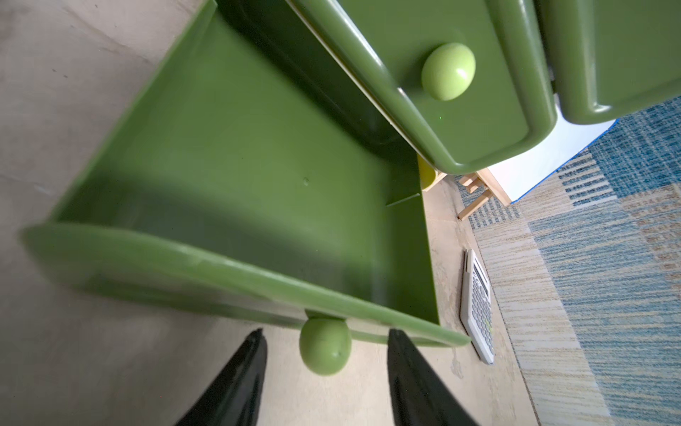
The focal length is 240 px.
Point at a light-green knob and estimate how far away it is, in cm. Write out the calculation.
Pixel: (324, 347)
Edges: (299, 339), (351, 352)
Apparent size = √((351 − 299)² + (352 − 339)²) = 54 px
True size ≈ 2.2 cm
Depth = focal length × true size ÷ apparent size = 240 × 2.2 ÷ 54 = 9.8 cm
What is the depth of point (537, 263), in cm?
52.3
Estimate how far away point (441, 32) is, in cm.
10.3
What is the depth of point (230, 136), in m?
0.126
